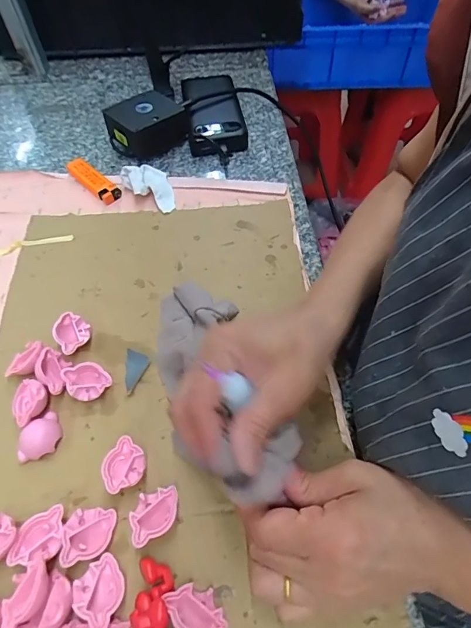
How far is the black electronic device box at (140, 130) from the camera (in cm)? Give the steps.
Edge pixels: (110, 140), (186, 113)
True size ≈ 9.9 cm
Size in the image = √((186 − 110)² + (140 − 113)²) = 81 px
Focal length ≈ 410 px
Depth = focal length × true size ÷ size in the image = 410 × 9.9 ÷ 81 = 50.1 cm
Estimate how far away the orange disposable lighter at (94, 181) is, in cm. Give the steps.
Edge pixels: (69, 161), (117, 199)
True size ≈ 7.0 cm
Size in the image = √((117 − 69)² + (199 − 161)²) = 61 px
Depth = focal length × true size ÷ size in the image = 410 × 7.0 ÷ 61 = 47.0 cm
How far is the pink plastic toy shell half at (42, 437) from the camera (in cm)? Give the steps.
Edge pixels: (54, 412), (20, 462)
True size ≈ 4.4 cm
Size in the image = √((54 − 20)² + (462 − 412)²) = 60 px
Depth = focal length × true size ÷ size in the image = 410 × 4.4 ÷ 60 = 30.1 cm
